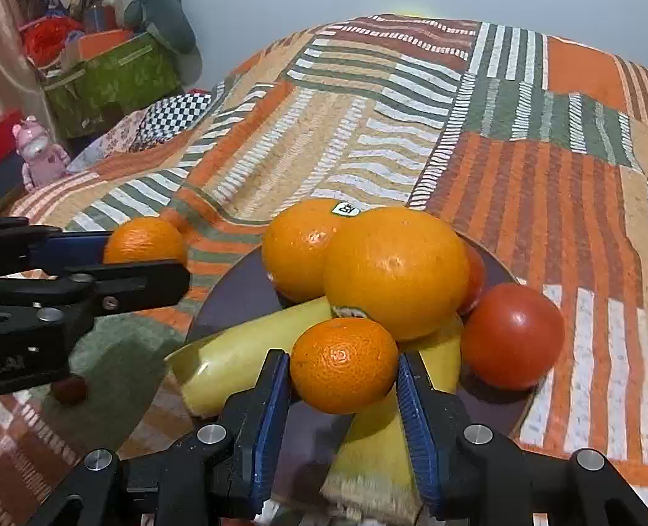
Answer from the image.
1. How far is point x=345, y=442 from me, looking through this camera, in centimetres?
Around 13.3 cm
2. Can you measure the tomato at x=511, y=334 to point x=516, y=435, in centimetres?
Around 5.4 cm
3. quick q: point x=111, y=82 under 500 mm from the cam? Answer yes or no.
No
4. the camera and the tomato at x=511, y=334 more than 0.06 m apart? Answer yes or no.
Yes
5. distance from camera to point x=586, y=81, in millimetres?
Around 363 mm
